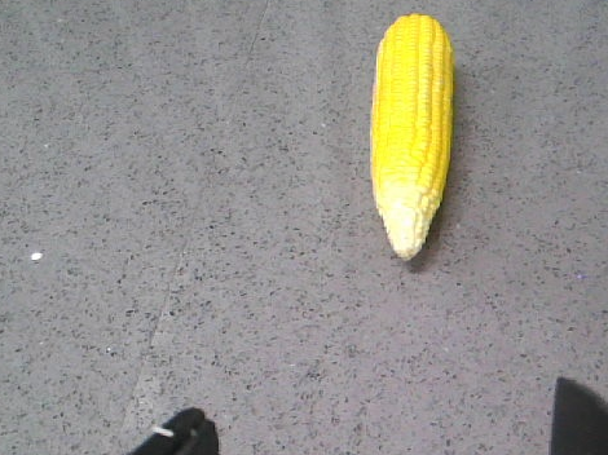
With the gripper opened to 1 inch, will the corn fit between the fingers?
no

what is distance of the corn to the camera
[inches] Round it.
15 inches

